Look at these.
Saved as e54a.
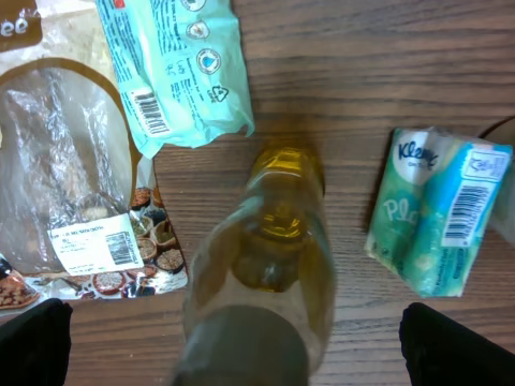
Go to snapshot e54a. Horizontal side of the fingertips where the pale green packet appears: left
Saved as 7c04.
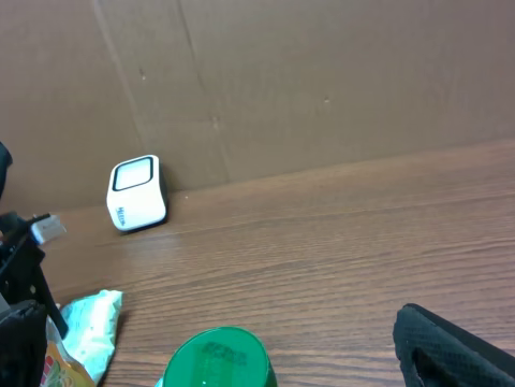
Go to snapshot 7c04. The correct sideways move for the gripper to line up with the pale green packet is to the left.
